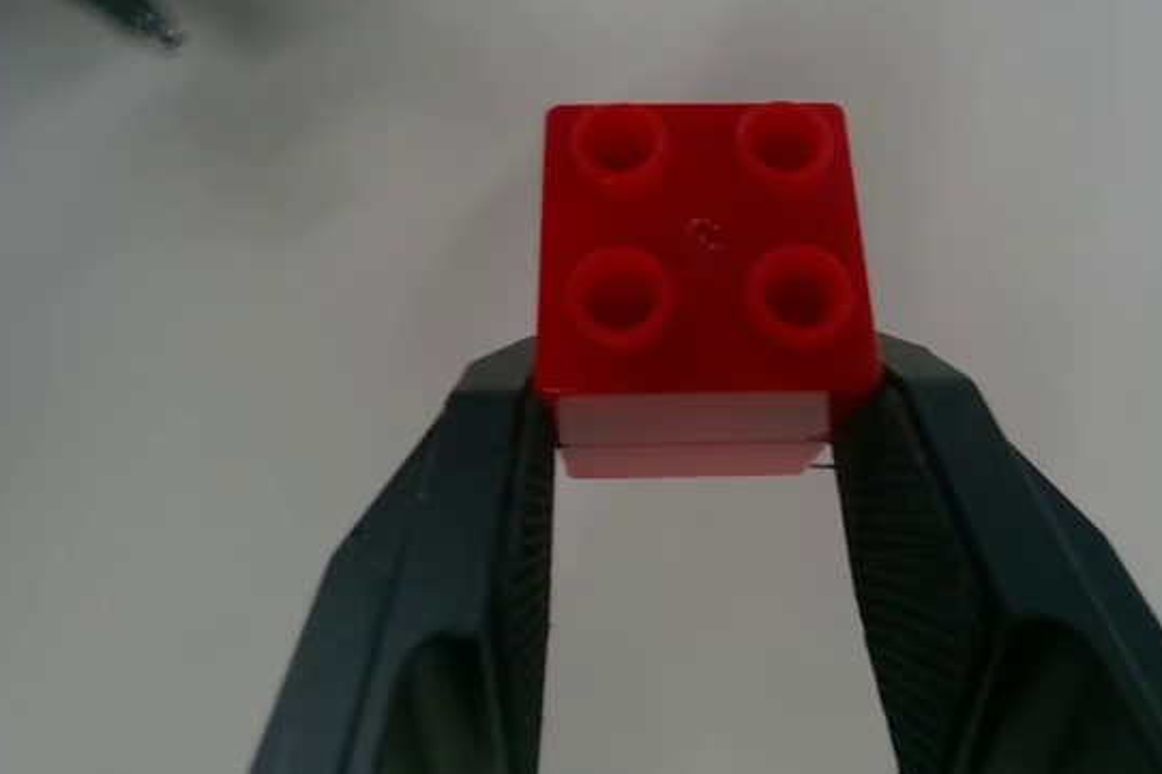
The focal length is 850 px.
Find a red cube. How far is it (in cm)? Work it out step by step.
Pixel: (708, 339)
Opposite edges: (541, 289), (867, 289)
Size in the image = 867 − 541 = 326 px
True size ≈ 3.1 cm
Depth = focal length × true size ÷ size in the image = 850 × 3.1 ÷ 326 = 8.1 cm
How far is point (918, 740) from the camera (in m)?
0.07
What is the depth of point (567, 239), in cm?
8.3
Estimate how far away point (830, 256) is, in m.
0.08
